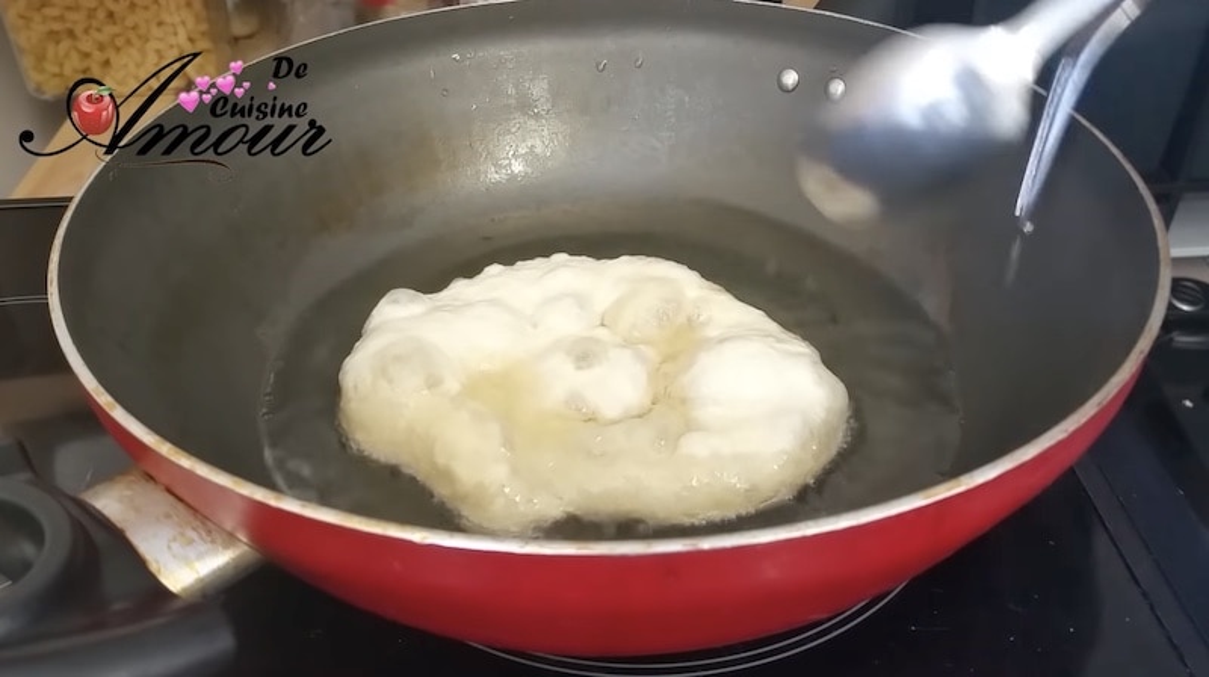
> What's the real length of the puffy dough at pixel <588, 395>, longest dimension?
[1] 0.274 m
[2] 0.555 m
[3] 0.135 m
[3] 0.135 m
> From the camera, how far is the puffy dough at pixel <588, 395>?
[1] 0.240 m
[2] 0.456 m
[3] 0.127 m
[2] 0.456 m
